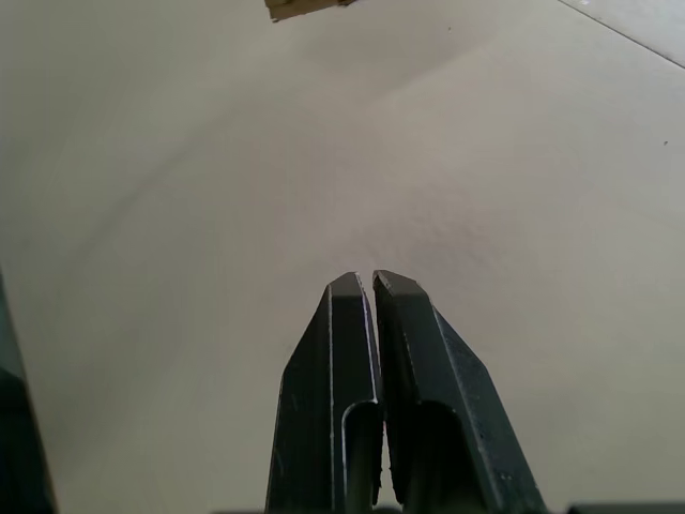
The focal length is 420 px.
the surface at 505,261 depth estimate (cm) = 17.9
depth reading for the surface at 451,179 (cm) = 20.3
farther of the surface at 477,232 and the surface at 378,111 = surface at 378,111
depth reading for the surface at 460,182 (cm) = 20.2
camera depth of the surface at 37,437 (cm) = 15.2
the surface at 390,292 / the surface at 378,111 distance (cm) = 16.9
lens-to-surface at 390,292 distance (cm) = 8.1
